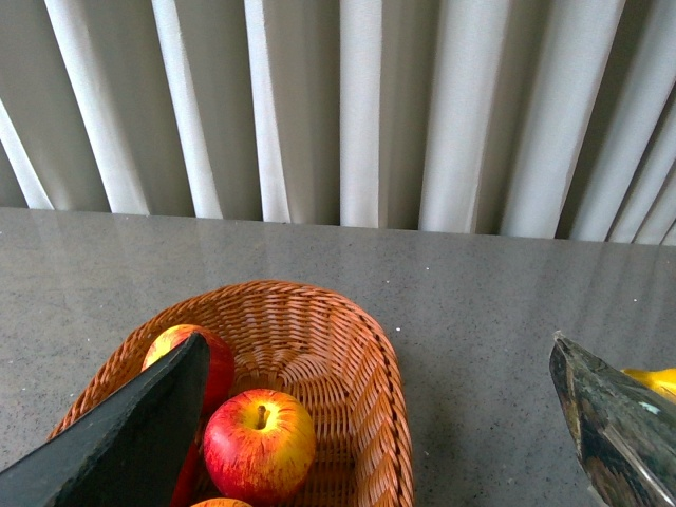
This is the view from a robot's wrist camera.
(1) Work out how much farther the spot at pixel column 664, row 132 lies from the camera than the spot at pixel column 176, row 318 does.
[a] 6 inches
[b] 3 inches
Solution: a
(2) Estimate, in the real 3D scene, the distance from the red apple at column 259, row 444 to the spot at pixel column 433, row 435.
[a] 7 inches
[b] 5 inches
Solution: a
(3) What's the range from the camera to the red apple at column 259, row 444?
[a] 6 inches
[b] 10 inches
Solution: b
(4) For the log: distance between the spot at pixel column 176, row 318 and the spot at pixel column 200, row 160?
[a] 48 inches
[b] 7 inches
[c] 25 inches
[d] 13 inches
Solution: d
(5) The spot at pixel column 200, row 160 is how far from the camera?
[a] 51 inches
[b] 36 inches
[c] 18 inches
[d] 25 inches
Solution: d
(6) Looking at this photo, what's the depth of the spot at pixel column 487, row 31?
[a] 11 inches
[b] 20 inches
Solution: b
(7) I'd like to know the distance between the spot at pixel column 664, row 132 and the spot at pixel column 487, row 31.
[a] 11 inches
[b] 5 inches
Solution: a
